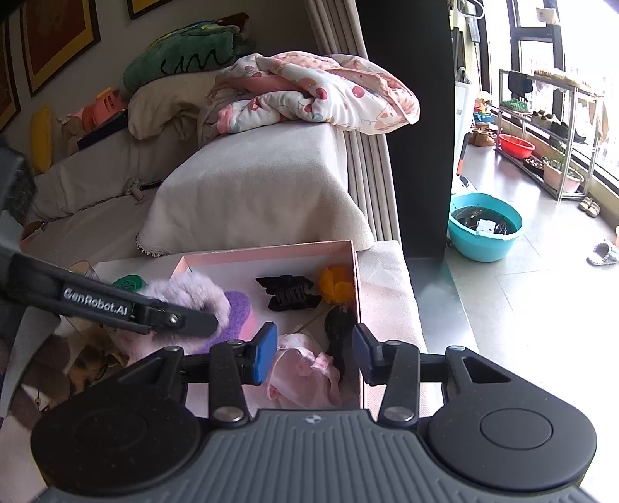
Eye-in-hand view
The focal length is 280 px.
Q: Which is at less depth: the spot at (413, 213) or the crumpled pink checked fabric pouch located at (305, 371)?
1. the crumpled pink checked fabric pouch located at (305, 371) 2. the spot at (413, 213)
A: 1
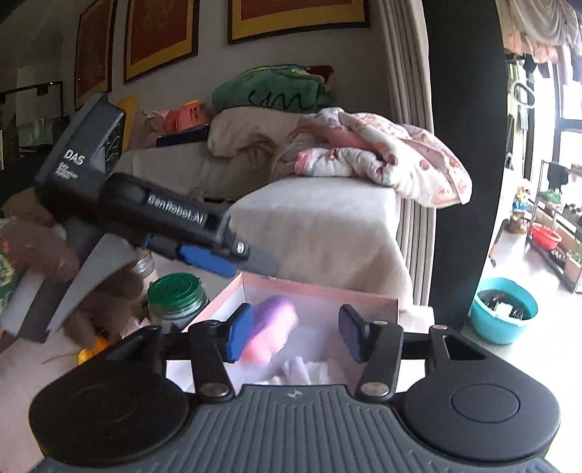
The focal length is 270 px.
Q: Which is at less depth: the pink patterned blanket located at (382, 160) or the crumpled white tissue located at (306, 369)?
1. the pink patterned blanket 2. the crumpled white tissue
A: 2
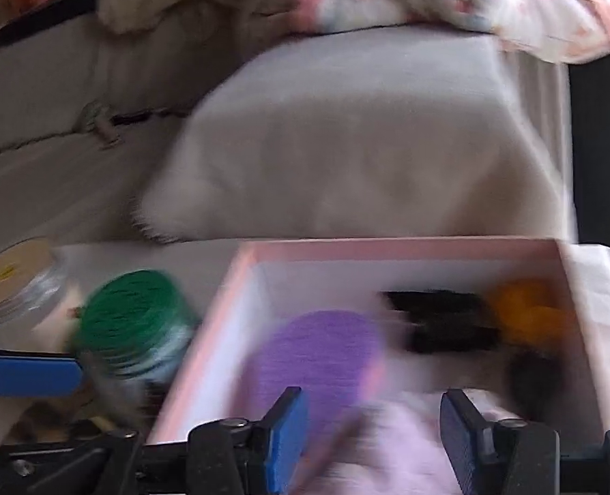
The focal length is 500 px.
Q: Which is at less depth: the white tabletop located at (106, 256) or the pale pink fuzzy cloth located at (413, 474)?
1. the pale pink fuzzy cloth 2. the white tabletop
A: 1
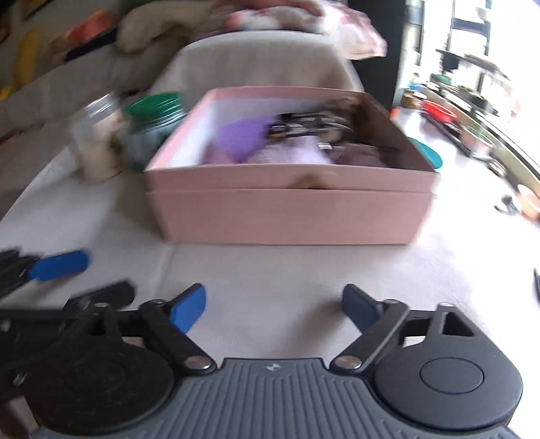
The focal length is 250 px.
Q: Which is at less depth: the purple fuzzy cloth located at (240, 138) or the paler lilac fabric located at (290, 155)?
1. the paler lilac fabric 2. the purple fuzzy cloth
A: 1
